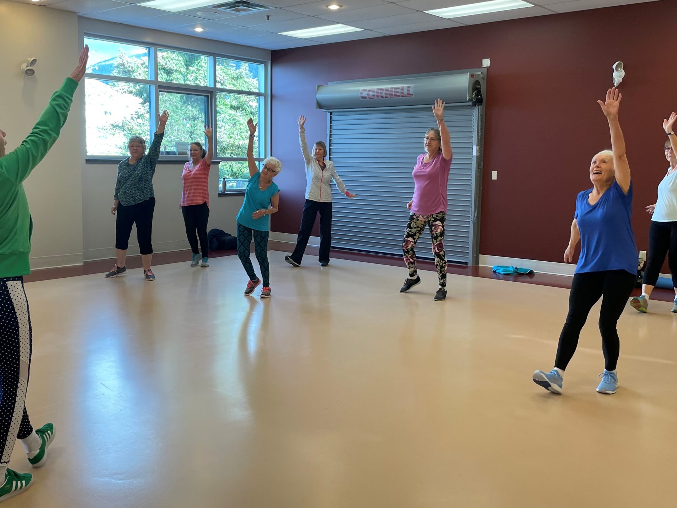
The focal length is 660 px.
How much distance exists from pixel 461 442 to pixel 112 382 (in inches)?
79.6

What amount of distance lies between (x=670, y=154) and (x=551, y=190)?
83.9 inches

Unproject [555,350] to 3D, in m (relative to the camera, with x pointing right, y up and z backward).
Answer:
(1.53, -0.68, -4.80)

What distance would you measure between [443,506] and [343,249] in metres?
7.62

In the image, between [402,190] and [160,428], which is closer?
[160,428]

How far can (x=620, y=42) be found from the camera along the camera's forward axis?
750 centimetres

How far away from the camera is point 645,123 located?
7.43 metres

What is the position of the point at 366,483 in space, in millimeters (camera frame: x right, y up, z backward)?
(113, -934, -2740)

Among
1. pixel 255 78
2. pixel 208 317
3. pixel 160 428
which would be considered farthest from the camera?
pixel 255 78

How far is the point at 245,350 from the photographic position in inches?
178

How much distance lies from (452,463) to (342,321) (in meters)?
2.57

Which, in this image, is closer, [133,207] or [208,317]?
[208,317]

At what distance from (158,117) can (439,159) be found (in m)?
4.46

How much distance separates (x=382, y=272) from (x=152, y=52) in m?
4.38

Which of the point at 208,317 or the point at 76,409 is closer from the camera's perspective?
the point at 76,409

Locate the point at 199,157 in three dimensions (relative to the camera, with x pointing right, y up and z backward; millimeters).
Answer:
(-1634, 1131, -7681)

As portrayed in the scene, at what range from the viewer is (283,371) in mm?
4101

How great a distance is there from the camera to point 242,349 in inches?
179

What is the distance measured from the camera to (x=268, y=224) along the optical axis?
20.3 feet

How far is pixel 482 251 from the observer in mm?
8772

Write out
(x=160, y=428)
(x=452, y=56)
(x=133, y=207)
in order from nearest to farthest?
1. (x=160, y=428)
2. (x=133, y=207)
3. (x=452, y=56)

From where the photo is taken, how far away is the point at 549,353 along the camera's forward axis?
4708mm

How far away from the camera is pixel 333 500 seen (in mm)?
2591
